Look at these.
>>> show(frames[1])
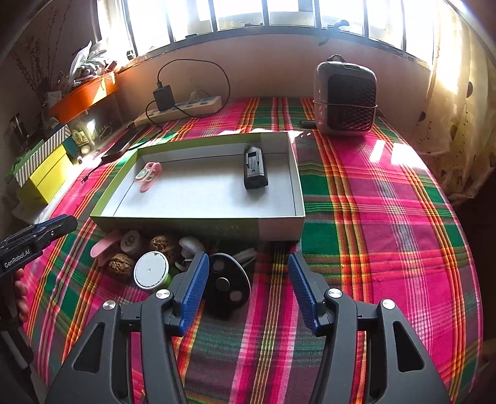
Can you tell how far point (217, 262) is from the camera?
The camera is 13.9 centimetres from point (217, 262).
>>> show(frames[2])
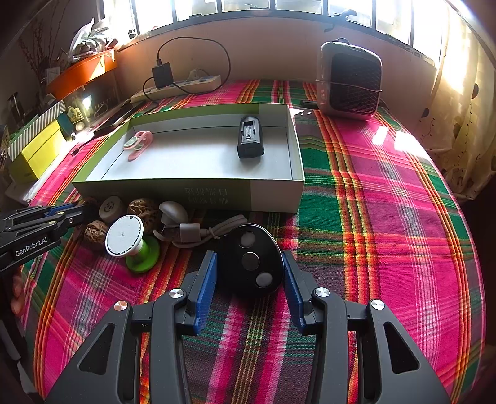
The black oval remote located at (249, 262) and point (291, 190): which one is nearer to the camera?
That's the black oval remote located at (249, 262).
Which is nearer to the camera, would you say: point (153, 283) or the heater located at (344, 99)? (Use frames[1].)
Point (153, 283), by the look of it.
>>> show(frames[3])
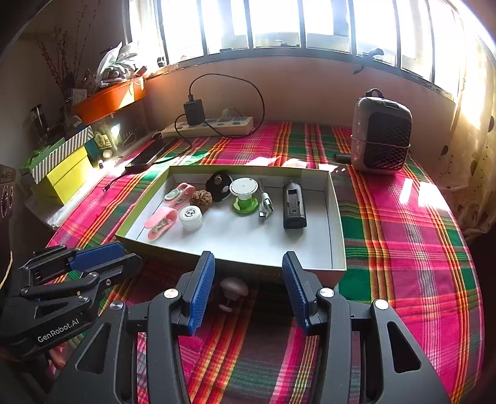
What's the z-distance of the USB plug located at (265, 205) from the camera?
Estimated at 22.3 centimetres.
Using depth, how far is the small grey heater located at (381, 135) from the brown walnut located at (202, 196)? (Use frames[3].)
That's roughly 28.2 centimetres.
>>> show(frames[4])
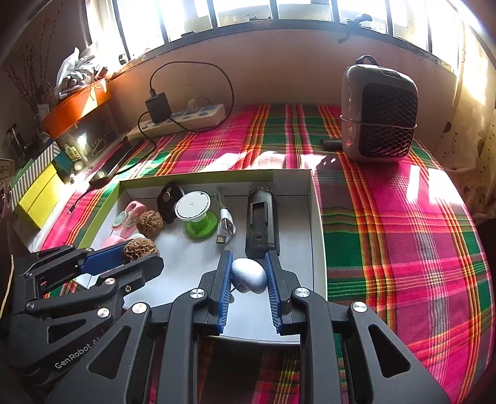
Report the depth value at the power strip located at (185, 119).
Roughly 35.5 centimetres from the viewpoint.
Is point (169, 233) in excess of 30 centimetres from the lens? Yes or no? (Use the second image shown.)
No.
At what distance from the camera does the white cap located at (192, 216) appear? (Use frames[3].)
About 21.4 centimetres from the camera.
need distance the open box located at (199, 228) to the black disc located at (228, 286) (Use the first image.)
5.9 centimetres or so.
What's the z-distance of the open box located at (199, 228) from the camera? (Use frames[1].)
Maybe 16.2 centimetres.
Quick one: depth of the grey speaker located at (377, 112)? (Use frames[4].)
The grey speaker located at (377, 112) sits about 15.9 centimetres away.
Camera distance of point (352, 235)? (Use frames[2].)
Depth: 13.4 centimetres.
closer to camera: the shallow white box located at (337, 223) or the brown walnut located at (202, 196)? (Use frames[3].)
The shallow white box is closer to the camera.
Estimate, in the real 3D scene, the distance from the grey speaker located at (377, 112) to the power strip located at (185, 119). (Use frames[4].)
My estimate is 34.8 centimetres.
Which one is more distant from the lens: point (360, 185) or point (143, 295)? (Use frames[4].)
Point (360, 185) is further.
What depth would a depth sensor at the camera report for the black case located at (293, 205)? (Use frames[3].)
About 21.1 centimetres from the camera.
